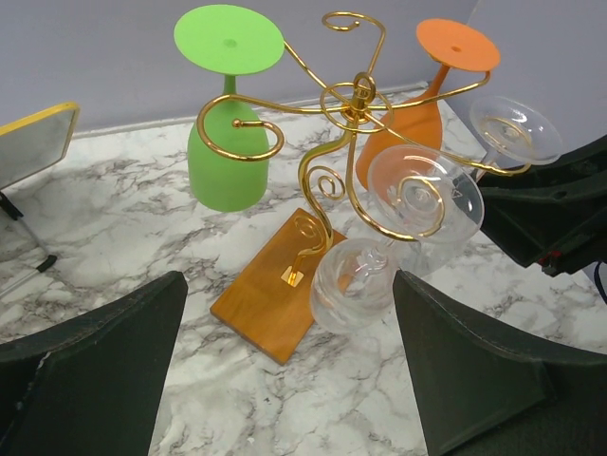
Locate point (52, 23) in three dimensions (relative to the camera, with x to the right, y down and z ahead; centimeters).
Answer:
(-33.4, -27.5, 48.4)

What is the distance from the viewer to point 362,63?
76.4 cm

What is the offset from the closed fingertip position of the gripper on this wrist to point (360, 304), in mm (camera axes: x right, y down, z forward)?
(48, 36, 133)

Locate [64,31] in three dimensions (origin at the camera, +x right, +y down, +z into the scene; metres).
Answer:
(-0.326, -0.271, 0.496)

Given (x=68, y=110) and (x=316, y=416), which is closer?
(x=68, y=110)

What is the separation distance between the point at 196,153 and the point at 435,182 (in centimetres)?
21.3

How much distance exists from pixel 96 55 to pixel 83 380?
60.1 cm

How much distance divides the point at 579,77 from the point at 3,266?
921 millimetres

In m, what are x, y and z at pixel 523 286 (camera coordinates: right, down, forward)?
(0.359, 0.089, 0.612)

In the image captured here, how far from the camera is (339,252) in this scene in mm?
291

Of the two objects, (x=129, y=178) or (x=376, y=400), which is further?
(x=129, y=178)

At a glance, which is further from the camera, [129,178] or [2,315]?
[129,178]

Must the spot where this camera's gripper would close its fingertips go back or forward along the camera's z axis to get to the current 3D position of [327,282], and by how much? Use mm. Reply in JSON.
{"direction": "forward", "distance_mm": 141}

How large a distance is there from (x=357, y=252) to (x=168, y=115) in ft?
1.768

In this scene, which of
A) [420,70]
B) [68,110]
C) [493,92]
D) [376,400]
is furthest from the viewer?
[420,70]

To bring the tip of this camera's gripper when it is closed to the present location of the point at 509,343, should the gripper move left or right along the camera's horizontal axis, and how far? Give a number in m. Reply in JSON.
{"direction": "right", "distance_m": 0.049}

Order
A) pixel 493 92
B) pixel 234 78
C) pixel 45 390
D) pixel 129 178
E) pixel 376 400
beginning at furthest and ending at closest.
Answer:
1. pixel 493 92
2. pixel 129 178
3. pixel 376 400
4. pixel 234 78
5. pixel 45 390

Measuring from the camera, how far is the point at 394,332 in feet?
1.743

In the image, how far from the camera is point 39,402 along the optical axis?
0.221 feet

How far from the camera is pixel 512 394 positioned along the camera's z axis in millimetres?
65

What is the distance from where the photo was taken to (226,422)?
17.13 inches

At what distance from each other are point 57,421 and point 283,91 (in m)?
0.741

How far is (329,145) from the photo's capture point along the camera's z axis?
0.319 meters

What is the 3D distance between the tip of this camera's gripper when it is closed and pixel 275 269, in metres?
0.383

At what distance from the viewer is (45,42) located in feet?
1.634

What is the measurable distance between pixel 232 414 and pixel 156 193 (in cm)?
34.9

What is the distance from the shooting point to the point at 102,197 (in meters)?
0.567
